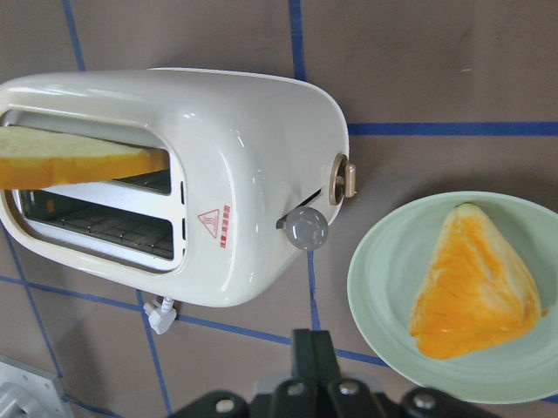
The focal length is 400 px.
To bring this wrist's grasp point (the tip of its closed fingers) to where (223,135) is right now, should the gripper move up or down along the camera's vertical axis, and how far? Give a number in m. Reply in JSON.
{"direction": "up", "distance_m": 0.095}

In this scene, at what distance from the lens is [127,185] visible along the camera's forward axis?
23.9 centimetres

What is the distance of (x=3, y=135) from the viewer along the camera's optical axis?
8.35 inches

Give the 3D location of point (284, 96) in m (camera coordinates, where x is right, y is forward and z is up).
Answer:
(0.000, 0.262, 0.072)

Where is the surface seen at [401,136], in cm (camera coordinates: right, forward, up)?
(9.3, 31.9, 5.6)

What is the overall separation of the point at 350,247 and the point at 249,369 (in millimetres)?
227

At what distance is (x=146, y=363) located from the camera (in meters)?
0.580

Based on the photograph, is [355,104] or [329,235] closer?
[355,104]

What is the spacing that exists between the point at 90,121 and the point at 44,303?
1.721 ft

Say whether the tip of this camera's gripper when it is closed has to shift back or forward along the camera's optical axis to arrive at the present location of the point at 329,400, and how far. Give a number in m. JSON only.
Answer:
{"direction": "back", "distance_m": 0.050}

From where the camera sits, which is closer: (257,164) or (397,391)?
(257,164)

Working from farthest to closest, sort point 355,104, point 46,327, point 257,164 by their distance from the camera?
point 46,327
point 355,104
point 257,164

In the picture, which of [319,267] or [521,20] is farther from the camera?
[319,267]

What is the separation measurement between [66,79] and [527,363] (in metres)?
0.406

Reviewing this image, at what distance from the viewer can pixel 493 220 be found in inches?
12.08

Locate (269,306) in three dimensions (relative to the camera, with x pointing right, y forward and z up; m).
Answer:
(-0.016, 0.443, -0.110)

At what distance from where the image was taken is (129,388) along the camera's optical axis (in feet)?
2.056

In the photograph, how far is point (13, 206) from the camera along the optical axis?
0.282 meters

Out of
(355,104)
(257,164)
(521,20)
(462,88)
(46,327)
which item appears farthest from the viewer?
(46,327)

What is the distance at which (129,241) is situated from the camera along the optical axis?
10.34 inches

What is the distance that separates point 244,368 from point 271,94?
0.370 m

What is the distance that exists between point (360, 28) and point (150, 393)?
0.577 meters

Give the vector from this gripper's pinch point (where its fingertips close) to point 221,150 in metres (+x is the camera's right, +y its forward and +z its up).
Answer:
(-0.041, 0.038, 0.088)

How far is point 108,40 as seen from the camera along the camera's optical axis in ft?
1.298

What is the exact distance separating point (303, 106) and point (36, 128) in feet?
0.551

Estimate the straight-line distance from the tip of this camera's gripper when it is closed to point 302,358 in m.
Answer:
0.028

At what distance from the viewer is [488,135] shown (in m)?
0.295
